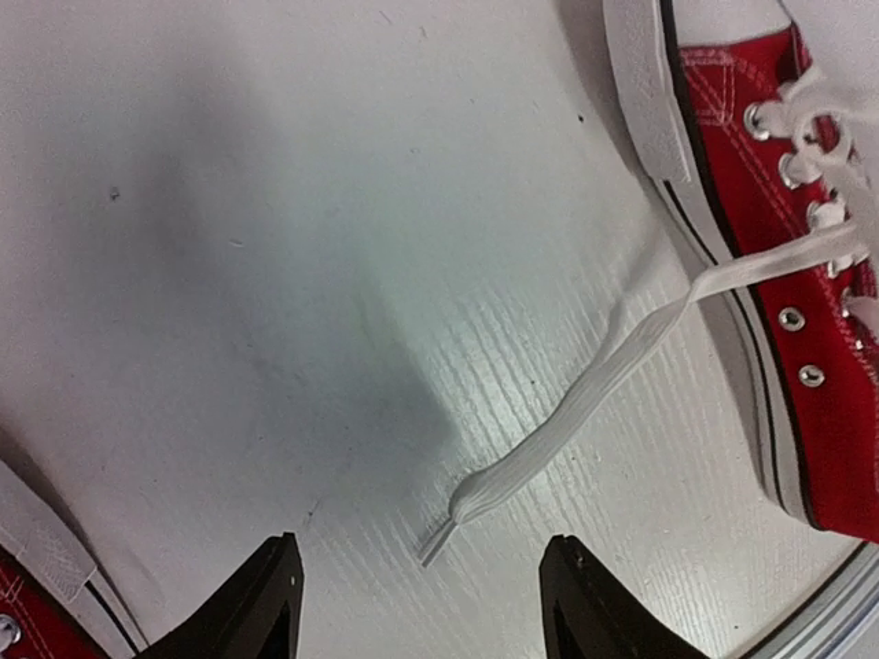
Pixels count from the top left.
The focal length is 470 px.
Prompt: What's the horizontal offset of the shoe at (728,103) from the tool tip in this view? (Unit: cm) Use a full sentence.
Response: The lateral shift required before the jaws line up with the shoe at (728,103) is 8.1 cm to the right.

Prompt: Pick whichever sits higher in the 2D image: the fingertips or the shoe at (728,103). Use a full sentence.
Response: In the 2D image, the shoe at (728,103) appears higher than the fingertips.

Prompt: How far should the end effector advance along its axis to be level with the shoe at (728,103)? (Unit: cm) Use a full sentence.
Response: The along-axis distance from the fingertips to the shoe at (728,103) works out to 5.3 cm.

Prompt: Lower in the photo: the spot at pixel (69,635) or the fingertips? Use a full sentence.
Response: In the photo, the spot at pixel (69,635) appears lower than the fingertips.

